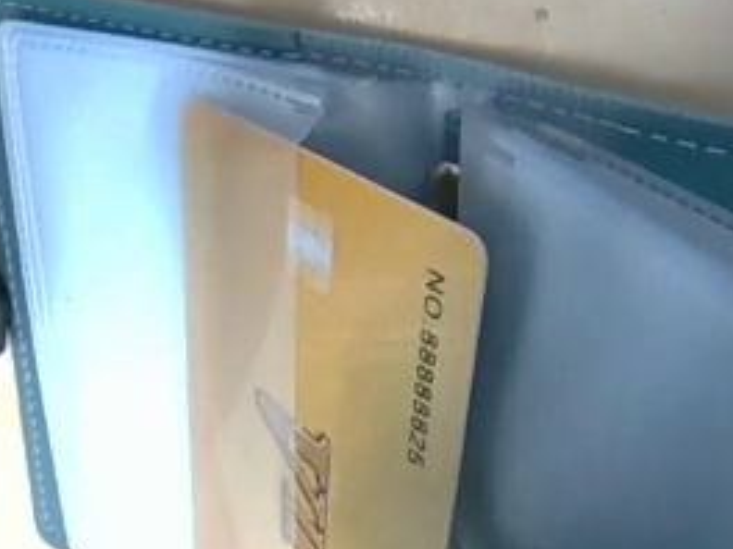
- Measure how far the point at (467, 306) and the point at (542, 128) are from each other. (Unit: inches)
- 0.9in
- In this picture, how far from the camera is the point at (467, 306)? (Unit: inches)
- 5.2in
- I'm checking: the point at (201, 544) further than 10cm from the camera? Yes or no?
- Yes
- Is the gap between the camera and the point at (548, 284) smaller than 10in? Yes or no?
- Yes
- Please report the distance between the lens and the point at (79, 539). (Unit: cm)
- 20.6cm
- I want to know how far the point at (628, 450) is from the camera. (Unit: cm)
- 12.7cm
